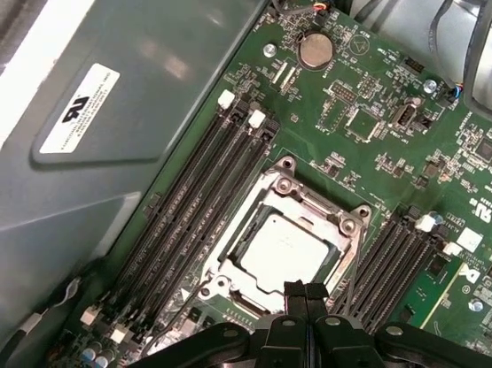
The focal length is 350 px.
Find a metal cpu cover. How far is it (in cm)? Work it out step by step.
Pixel: (286, 234)
Edges: (247, 310), (320, 195)
Span in pixels = √((320 − 247)² + (310 − 195)²) = 136 px
Physical span ≈ 8.3 cm
Depth = focal length × physical span ÷ span in pixels = 350 × 8.3 ÷ 136 = 21.4 cm
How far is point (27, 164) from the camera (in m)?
0.096
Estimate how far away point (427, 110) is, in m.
0.217
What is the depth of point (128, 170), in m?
0.171
